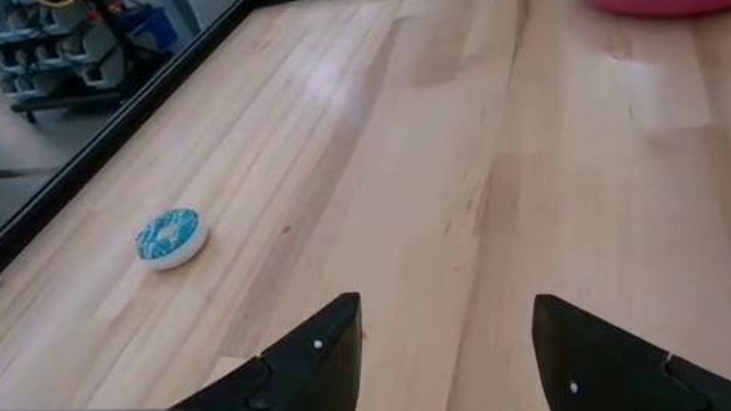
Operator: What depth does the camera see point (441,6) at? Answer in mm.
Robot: 535 mm
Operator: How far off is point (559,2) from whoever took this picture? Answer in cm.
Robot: 46.1 cm
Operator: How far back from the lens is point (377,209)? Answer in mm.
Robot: 325 mm
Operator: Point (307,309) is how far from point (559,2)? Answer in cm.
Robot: 37.4 cm
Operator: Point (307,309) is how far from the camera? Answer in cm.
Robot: 28.0 cm
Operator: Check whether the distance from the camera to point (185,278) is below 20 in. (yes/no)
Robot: yes
